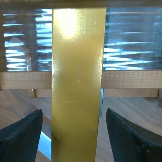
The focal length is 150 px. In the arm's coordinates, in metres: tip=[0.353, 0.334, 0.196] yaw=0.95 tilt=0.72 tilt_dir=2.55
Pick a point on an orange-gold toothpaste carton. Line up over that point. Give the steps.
Orange-gold toothpaste carton: pixel (78, 87)
Where the gripper would land: (73, 111)
Error right in the picture ≈ 0.005 m
Error up in the picture ≈ 0.028 m
Picture right, in the arm's axes = (cos(yaw), sin(yaw)) = (cos(0.95), sin(0.95)) = (0.582, 0.813)
Picture up, in the arm's axes = (-sin(yaw), cos(yaw)) = (-0.813, 0.582)
Move = error right · picture right + error up · picture up = 0.005 · (0.582, 0.813) + 0.028 · (-0.813, 0.582) = (-0.020, 0.020) m
Target = tip + move = (0.353, 0.334) + (-0.020, 0.020) = (0.333, 0.354) m
Distance to move = √((-0.020)² + 0.020²) = 0.028 m
Lined up to begin with (within 0.02 m)? 0.028 ≥ 0.02, so no
